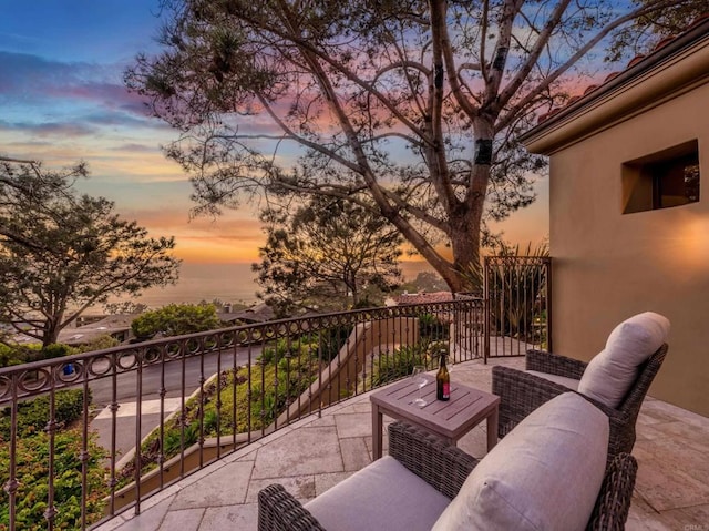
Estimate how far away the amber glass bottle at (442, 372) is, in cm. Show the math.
Edges: (443, 349), (443, 401)
Real size ≈ 33.8 cm
Size in pixels = 401 - 349 = 52 px
Focal length ≈ 350 px
Distance = focal length × real size / size in pixels = 350 × 33.8 / 52 = 227.5 cm
